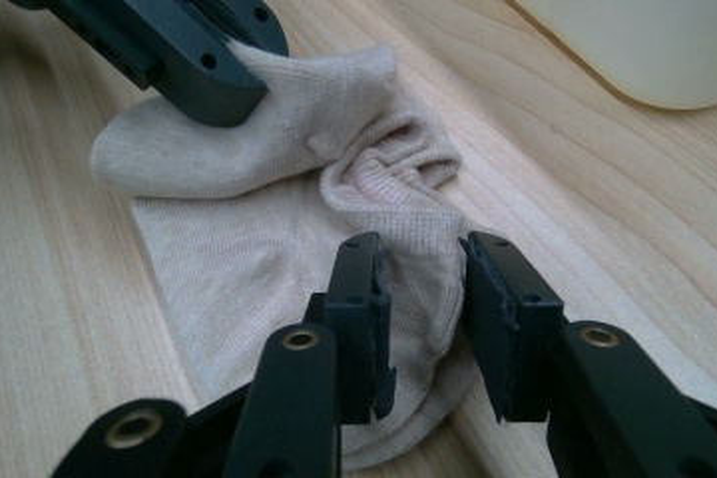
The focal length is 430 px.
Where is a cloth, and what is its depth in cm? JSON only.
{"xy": [257, 192], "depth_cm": 11.7}
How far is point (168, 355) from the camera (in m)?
0.112
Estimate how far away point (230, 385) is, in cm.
9.1
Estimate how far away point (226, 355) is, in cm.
9.4
